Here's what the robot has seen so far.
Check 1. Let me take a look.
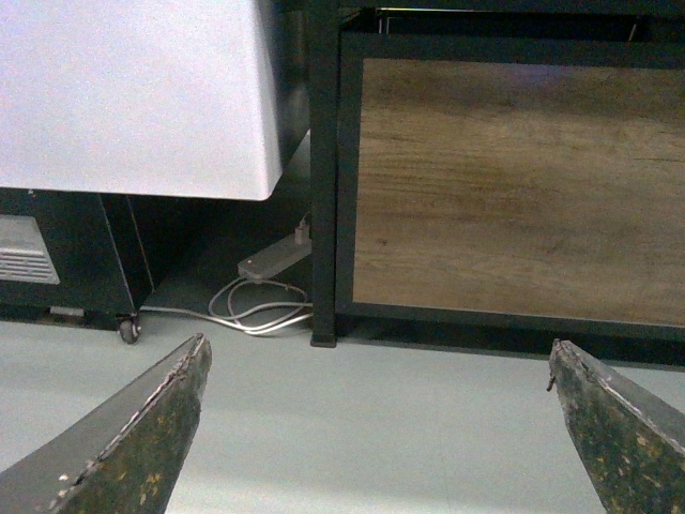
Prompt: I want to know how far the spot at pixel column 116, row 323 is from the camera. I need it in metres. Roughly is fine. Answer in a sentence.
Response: The range from the camera to the spot at pixel column 116, row 323 is 0.90 meters.

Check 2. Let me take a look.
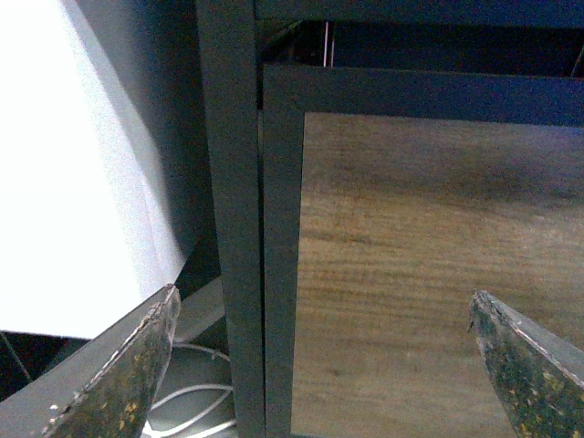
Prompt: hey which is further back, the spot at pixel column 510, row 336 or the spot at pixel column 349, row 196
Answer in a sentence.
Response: Of the spot at pixel column 510, row 336 and the spot at pixel column 349, row 196, the one farther from the camera is the spot at pixel column 349, row 196.

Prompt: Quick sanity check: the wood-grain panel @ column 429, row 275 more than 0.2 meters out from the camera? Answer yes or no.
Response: Yes.

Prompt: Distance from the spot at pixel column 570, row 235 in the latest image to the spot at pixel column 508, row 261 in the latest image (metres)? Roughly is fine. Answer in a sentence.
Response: The distance from the spot at pixel column 508, row 261 in the latest image to the spot at pixel column 570, row 235 in the latest image is 0.04 meters.

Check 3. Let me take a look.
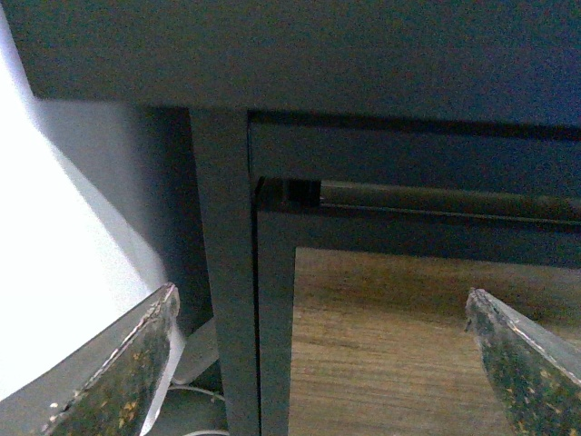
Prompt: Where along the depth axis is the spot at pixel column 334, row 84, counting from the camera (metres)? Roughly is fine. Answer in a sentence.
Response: The depth at the spot at pixel column 334, row 84 is 0.15 meters.

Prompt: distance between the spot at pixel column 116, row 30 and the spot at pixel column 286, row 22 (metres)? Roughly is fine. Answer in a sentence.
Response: In the real scene, the spot at pixel column 116, row 30 and the spot at pixel column 286, row 22 are separated by 0.07 meters, point to point.

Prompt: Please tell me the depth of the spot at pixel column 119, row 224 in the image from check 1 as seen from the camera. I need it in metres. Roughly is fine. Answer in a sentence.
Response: Along the camera's viewing axis, the spot at pixel column 119, row 224 in the image from check 1 is 0.78 meters out.

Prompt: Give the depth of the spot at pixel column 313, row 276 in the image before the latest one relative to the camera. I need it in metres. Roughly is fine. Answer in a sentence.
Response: The spot at pixel column 313, row 276 in the image before the latest one lies at roughly 0.30 meters from the camera.

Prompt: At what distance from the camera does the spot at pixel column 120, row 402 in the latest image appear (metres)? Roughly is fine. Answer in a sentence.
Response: Looking through the camera, the spot at pixel column 120, row 402 in the latest image is about 0.07 meters away.

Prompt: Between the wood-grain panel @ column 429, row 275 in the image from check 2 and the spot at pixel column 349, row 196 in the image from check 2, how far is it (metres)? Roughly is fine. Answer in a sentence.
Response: The estimated distance from the wood-grain panel @ column 429, row 275 in the image from check 2 to the spot at pixel column 349, row 196 in the image from check 2 is 0.10 meters.

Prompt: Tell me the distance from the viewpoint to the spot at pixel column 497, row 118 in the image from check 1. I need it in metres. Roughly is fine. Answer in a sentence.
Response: Seen from the camera, the spot at pixel column 497, row 118 in the image from check 1 lies at a depth of 0.59 meters.

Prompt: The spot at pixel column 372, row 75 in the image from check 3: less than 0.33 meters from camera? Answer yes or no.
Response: Yes.

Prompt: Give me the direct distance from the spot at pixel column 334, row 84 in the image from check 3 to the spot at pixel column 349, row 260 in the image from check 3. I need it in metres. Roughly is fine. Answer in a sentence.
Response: From the spot at pixel column 334, row 84 in the image from check 3 to the spot at pixel column 349, row 260 in the image from check 3 it is 0.13 meters.

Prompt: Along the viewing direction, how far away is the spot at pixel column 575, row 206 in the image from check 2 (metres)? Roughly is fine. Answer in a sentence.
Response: The spot at pixel column 575, row 206 in the image from check 2 appears at a camera distance of 0.24 meters.

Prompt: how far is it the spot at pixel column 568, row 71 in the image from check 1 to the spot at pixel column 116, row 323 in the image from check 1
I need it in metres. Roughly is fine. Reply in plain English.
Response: Straight-line distance, the spot at pixel column 568, row 71 in the image from check 1 to the spot at pixel column 116, row 323 in the image from check 1: 0.93 meters.

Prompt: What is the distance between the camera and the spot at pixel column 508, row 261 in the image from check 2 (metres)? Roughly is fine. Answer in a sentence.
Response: The z-distance from the camera to the spot at pixel column 508, row 261 in the image from check 2 is 0.27 meters.

